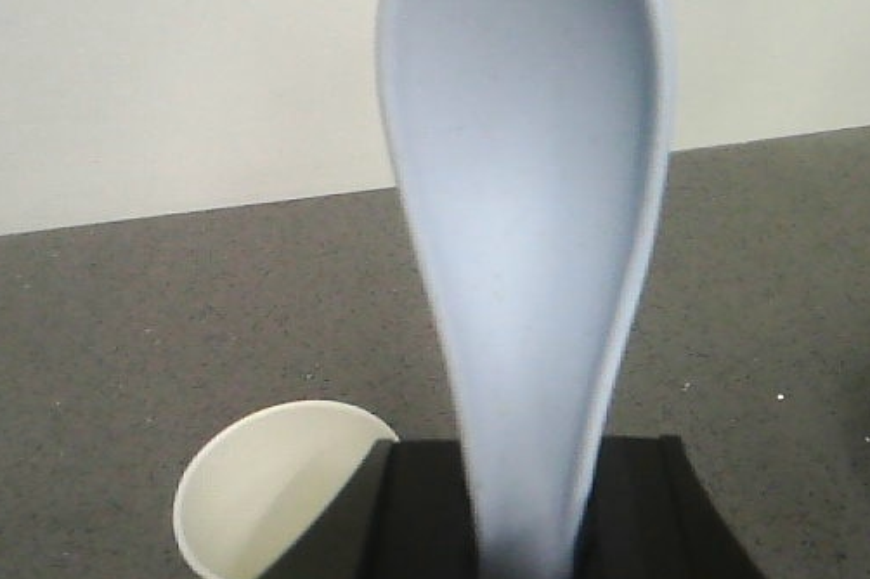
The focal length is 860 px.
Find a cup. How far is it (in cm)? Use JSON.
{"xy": [259, 484], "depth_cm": 36.7}
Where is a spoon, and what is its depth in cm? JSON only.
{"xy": [524, 45], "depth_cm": 10.4}
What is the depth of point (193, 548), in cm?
32.0
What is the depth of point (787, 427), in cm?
51.7
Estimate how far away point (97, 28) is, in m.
0.583
